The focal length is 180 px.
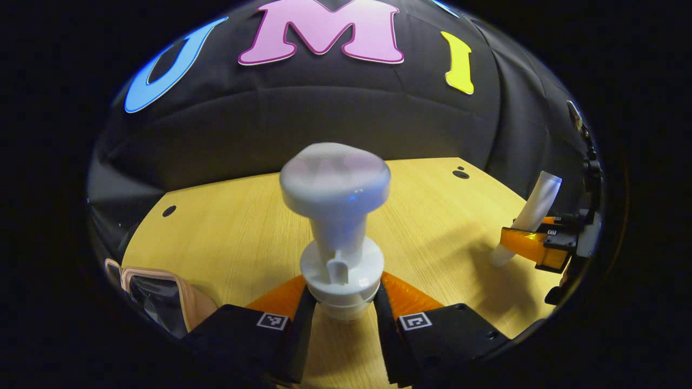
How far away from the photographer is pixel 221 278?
0.578 feet

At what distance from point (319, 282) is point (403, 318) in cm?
5.2

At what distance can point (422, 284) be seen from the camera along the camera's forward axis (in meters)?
0.18

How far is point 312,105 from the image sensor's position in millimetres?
323

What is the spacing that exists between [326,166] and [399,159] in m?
0.47

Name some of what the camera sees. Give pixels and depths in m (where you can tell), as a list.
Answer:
- tube [532, 208]
- white pump bottle [338, 237]: 0.068 m
- wooden table [243, 232]: 0.262 m
- pinkish suitcase [162, 289]

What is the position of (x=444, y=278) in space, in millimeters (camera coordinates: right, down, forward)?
(124, 119, 181)

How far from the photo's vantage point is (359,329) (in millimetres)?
130

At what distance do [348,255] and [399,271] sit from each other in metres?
0.16

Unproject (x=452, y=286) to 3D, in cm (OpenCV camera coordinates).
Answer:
(13.2, 12.9, 16.8)

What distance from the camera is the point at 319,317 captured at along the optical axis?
0.14 metres

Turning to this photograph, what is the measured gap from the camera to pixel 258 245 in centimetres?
24.0

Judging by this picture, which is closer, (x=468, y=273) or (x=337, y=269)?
(x=337, y=269)

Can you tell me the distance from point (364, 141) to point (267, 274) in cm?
39.1

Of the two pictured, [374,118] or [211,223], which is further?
[374,118]

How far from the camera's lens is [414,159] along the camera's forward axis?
506mm

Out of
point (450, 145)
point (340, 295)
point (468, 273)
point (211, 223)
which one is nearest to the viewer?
point (340, 295)

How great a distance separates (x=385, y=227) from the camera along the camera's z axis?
27.3 cm
